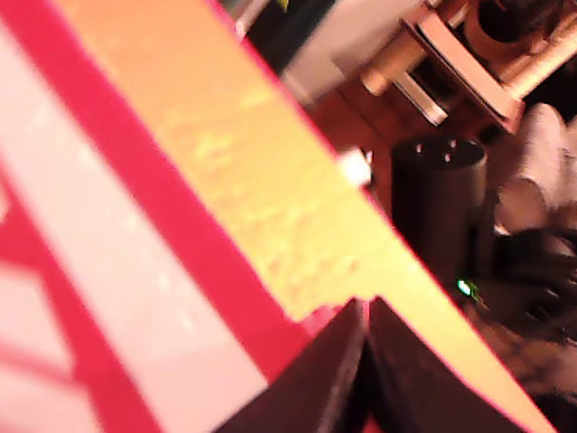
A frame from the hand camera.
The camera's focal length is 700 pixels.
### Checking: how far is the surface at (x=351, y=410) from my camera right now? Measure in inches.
approximately 4.1in

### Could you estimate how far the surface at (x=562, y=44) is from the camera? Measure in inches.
approximately 85.3in

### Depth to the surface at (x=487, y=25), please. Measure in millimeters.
approximately 2226mm

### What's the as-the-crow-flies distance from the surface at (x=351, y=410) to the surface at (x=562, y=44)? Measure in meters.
approximately 2.311m

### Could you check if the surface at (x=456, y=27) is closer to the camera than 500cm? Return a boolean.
true

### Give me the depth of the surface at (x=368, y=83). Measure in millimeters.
approximately 2357mm

